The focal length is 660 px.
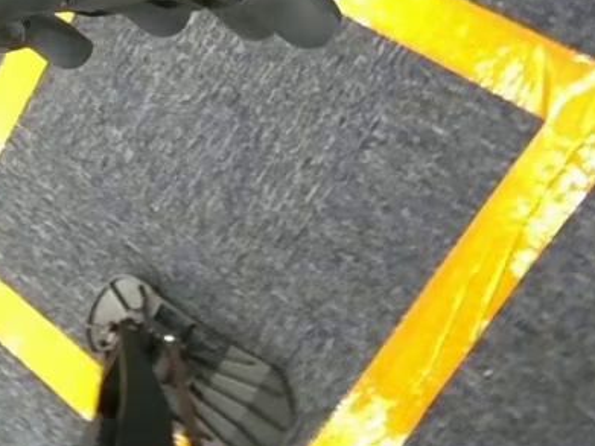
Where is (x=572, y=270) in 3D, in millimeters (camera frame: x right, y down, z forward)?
(301, 52, 807)

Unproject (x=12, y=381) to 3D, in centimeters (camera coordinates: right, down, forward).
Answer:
(-45.6, 25.7, 99.7)

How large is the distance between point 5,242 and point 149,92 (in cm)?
33.2

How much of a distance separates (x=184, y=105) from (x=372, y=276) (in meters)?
0.341

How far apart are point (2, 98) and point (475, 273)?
0.742 m

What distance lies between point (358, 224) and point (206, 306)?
0.761 ft

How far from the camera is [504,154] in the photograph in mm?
823

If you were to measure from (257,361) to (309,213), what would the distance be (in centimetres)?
20.4

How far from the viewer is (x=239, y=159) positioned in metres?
0.887

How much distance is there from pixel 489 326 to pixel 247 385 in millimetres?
301

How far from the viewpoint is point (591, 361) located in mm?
804

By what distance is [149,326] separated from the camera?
865mm

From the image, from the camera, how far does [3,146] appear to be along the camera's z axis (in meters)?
0.973

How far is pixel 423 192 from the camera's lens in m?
0.841

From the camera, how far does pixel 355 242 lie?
85.7cm

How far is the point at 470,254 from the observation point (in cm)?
82.9

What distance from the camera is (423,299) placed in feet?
2.756

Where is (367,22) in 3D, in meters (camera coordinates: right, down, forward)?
(0.085, -0.255, 0.855)
